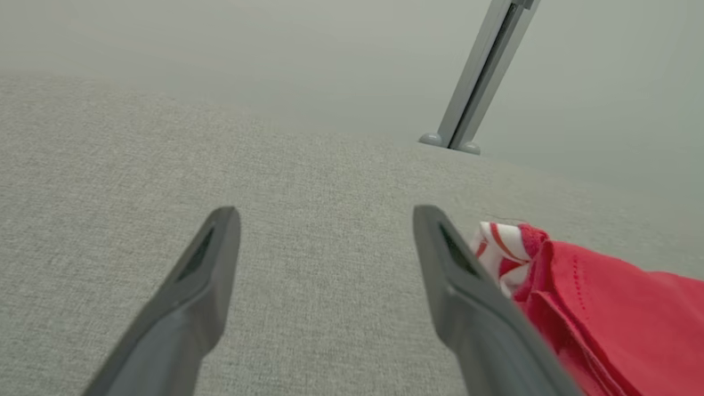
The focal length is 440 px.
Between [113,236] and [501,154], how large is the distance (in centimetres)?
69.4

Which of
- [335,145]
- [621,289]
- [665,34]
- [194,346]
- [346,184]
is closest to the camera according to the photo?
[194,346]

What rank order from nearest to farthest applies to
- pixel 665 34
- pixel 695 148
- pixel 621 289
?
pixel 621 289 → pixel 665 34 → pixel 695 148

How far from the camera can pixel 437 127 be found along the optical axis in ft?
2.476

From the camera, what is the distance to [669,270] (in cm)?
32.5

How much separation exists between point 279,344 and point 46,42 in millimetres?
715

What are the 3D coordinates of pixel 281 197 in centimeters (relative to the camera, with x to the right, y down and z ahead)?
(-4.5, 0.0, 28.0)

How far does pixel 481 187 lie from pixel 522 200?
35 mm

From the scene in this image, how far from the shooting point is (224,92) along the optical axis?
27.75 inches

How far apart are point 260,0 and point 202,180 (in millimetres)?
450

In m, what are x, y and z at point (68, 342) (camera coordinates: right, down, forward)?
(-0.113, 0.058, 0.169)

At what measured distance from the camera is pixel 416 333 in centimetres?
21.5

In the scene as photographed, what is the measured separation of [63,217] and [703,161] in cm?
97.3

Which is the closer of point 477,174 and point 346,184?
point 346,184

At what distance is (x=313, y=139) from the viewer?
0.368 m

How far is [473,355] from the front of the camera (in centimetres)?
7.5

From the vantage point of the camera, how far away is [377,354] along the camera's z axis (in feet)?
0.658

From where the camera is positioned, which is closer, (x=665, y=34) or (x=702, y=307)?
(x=702, y=307)

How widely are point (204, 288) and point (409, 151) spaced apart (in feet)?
1.095

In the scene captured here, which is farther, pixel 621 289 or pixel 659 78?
pixel 659 78

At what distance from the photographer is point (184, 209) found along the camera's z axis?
0.248 meters

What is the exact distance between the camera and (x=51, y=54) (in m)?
0.666

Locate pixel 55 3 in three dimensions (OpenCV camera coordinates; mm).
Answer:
(-445, -293, 621)
